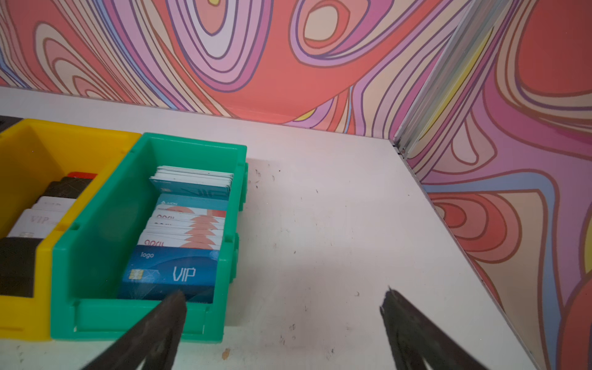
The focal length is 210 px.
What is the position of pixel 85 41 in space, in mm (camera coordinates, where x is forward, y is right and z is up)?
(393, -380, 254)

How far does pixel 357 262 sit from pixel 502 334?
17.4 centimetres

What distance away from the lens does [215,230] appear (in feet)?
0.79

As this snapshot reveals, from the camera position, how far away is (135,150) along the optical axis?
0.22 m

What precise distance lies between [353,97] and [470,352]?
0.43 m

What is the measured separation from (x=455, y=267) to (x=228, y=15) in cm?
52.5

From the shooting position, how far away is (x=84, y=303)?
6.11 inches

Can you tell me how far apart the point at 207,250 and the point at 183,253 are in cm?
2.3

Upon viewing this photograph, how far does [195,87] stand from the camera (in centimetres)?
44.7

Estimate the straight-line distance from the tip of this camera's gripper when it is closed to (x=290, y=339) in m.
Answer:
0.14

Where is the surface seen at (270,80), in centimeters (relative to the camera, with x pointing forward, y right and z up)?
(44.0, -3.2, 20.7)

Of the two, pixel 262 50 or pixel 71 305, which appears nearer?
pixel 71 305

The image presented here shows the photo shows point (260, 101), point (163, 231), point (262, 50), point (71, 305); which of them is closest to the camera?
point (71, 305)

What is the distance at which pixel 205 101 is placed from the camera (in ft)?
1.53

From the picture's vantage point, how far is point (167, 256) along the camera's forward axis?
21.3 centimetres

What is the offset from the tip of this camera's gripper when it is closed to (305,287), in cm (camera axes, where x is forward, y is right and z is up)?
(13.9, 2.1, -5.8)

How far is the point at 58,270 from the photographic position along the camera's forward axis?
14.9cm

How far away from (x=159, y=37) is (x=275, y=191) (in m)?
0.35

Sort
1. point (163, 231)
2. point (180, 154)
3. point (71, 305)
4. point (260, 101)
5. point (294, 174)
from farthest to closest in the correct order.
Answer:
point (260, 101) → point (294, 174) → point (180, 154) → point (163, 231) → point (71, 305)

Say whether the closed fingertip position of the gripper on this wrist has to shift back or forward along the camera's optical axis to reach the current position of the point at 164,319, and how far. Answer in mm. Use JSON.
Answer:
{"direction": "back", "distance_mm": 23}

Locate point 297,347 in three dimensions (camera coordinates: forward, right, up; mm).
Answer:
(196, 10, -143)

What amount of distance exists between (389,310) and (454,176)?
0.39 metres

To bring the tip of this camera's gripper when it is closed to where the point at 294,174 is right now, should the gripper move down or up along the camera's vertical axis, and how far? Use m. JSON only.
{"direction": "up", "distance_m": 0.066}

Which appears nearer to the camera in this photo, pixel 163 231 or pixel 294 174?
pixel 163 231

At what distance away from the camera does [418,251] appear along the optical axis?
0.29 m

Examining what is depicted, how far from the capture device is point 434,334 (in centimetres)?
7.0

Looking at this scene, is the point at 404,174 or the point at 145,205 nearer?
the point at 145,205
